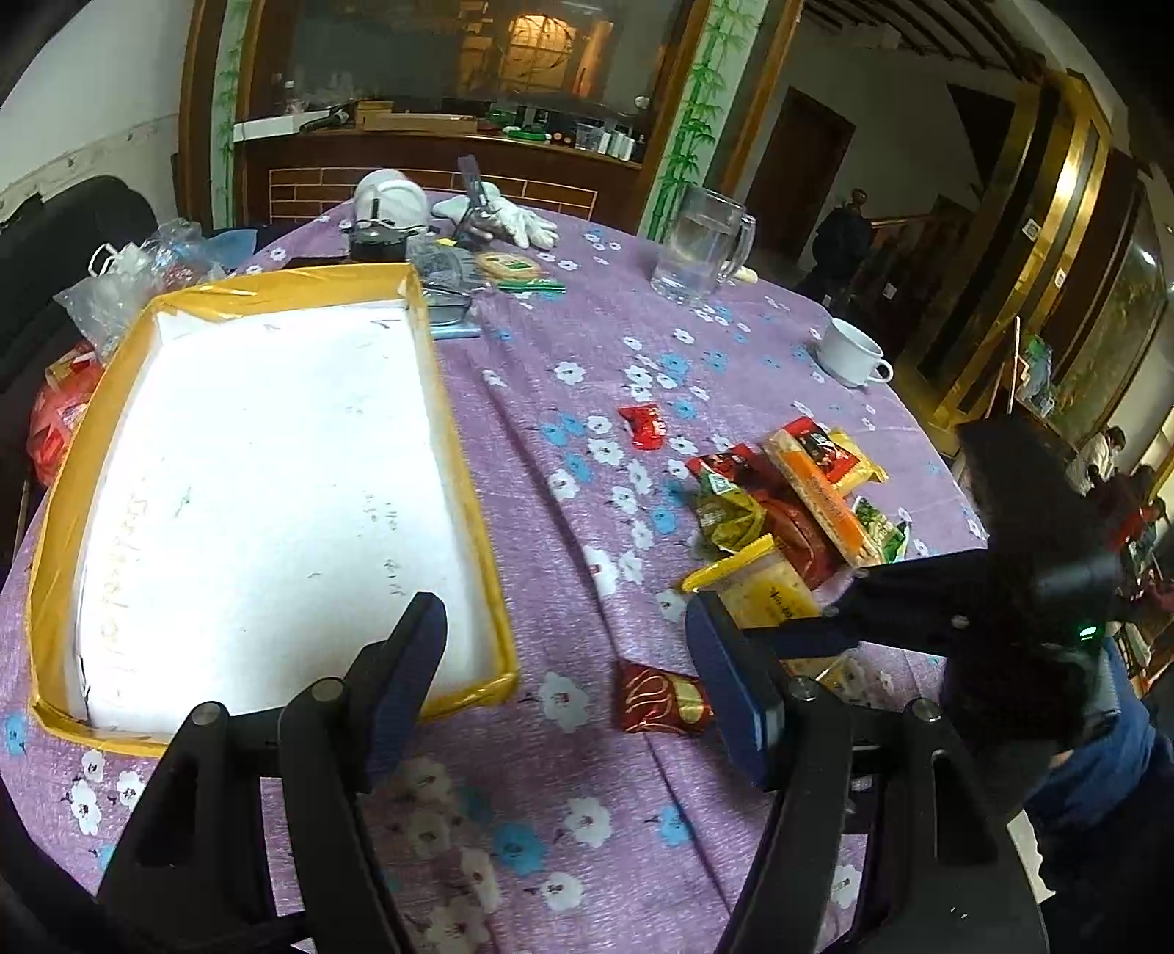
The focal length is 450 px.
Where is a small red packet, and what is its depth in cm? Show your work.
Position in the image: (646, 425)
Endpoints: (637, 405), (653, 450)
Apparent span = sqrt((653 - 637)**2 + (450 - 405)**2) = 48 px
Actual span ~ 3.4 cm
Distance = focal length * actual span / apparent span = 450 * 3.4 / 48 = 31.9 cm
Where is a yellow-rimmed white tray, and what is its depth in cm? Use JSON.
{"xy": [462, 470], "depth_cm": 19.7}
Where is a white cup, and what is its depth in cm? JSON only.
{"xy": [851, 352], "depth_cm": 47.7}
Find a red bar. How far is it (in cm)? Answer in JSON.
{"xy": [660, 704], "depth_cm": 17.6}
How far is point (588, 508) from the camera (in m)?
0.242
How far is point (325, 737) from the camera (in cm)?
6.2
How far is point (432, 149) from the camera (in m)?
0.915
